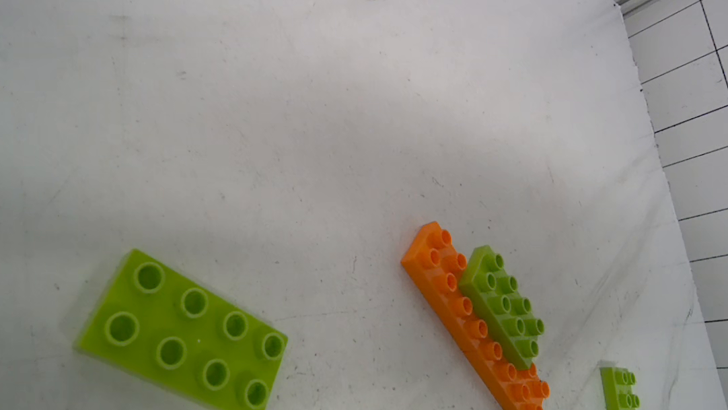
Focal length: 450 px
In a re-render with exponential distance fog, which would show weaker contrast, the lime-green lego brick seen at (x=164, y=328) or the green brick seen at (x=617, y=378)?
The green brick
In the camera image, the lime-green lego brick seen at (x=164, y=328) is absent from which side of the green brick seen at (x=617, y=378): right or left?
Right
Moving straight from the camera at a steady speed, which of the lime-green lego brick seen at (x=164, y=328) or the green brick seen at (x=617, y=378) would be reached sooner?
The lime-green lego brick
If this photo were rotated 90 degrees clockwise, would the green brick seen at (x=617, y=378) be above or below the lime-green lego brick seen at (x=164, y=328)?
Below
